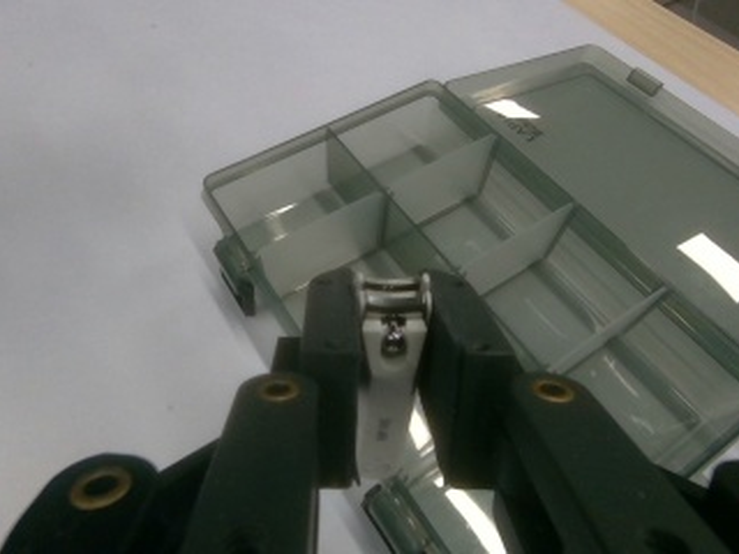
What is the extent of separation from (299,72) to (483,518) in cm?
27.1

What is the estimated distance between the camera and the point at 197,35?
334 millimetres

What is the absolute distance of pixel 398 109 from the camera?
0.254 meters

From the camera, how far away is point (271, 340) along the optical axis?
0.716 feet

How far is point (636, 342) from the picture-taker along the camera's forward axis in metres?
0.224

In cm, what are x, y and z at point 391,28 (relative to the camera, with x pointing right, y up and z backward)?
(1.5, 17.1, -34.7)

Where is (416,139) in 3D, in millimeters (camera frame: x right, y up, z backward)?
(26, 76, -279)

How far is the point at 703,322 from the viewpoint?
19.1 centimetres

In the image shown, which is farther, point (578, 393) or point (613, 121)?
point (613, 121)

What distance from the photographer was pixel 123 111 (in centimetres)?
29.2

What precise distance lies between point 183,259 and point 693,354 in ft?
0.766

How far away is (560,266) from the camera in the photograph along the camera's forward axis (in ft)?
0.802

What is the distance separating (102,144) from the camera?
0.277m

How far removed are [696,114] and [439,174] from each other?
0.174m

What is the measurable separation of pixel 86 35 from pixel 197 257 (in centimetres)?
21.0

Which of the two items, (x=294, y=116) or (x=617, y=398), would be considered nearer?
(x=617, y=398)

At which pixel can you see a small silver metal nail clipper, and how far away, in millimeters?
[384,375], 89 millimeters

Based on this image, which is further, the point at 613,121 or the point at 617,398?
the point at 613,121
